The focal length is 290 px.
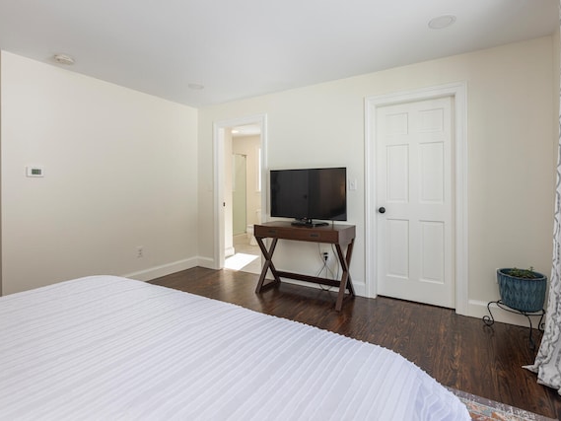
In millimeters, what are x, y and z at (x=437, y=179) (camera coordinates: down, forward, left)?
(-290, 2716, -1492)

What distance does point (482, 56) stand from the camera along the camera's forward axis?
2437mm

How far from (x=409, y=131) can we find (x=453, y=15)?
40.8 inches

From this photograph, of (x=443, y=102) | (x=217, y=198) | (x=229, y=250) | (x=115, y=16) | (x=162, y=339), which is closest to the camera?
(x=162, y=339)

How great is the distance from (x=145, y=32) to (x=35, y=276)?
7.94 ft

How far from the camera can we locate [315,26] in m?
2.15

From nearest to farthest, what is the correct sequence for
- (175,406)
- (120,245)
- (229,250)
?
1. (175,406)
2. (120,245)
3. (229,250)

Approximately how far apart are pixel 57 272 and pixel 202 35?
263 centimetres

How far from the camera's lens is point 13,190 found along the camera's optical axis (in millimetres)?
2674

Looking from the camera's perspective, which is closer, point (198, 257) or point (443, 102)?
point (443, 102)

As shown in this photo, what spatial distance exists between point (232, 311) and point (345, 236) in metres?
1.79

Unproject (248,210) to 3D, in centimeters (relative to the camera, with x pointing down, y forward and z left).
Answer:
(0, 730, 77)

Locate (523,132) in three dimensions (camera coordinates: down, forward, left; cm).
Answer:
(-63, 229, -197)

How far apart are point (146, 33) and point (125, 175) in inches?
68.7

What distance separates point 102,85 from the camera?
3240mm

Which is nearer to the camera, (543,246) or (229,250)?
(543,246)

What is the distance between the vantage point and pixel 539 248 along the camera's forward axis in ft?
7.42

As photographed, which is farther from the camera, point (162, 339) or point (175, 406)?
point (162, 339)

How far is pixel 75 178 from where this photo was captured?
3082mm

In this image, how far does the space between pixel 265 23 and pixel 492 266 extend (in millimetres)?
2683

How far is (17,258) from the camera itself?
2709 millimetres

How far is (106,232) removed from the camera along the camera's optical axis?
336cm

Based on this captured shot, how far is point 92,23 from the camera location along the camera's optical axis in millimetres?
2152
